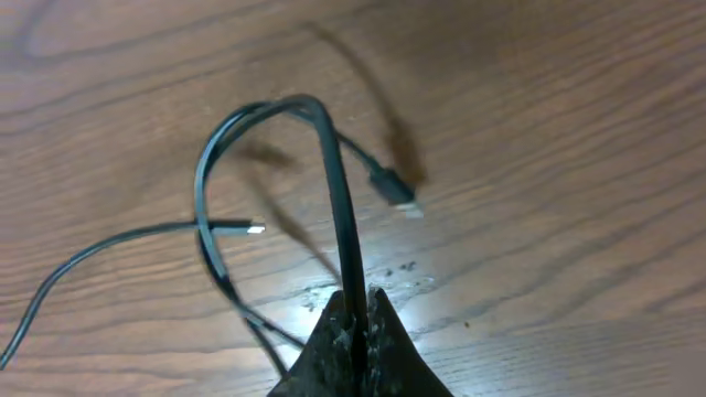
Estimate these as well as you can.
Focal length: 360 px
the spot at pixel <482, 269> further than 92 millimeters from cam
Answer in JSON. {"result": true}
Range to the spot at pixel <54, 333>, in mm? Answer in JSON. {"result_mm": 268}
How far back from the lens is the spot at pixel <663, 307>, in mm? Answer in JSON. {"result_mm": 190}
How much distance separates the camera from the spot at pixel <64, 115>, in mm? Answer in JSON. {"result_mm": 235}
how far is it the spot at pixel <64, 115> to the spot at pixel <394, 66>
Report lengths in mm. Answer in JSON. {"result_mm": 218}
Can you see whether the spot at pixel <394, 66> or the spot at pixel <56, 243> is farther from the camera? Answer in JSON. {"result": "spot at pixel <56, 243>"}
